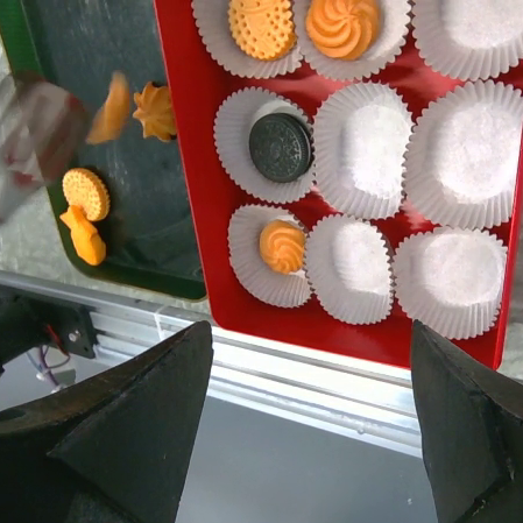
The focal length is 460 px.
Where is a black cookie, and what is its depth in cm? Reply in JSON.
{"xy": [281, 150], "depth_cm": 30.6}
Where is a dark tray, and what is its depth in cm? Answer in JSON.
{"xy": [73, 43], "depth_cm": 36.1}
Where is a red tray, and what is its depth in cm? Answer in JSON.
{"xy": [200, 84], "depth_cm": 28.9}
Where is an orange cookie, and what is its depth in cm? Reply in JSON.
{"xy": [262, 28], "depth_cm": 27.9}
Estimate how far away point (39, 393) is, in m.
0.644
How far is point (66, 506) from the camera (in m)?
0.068
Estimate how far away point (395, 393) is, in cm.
37.3
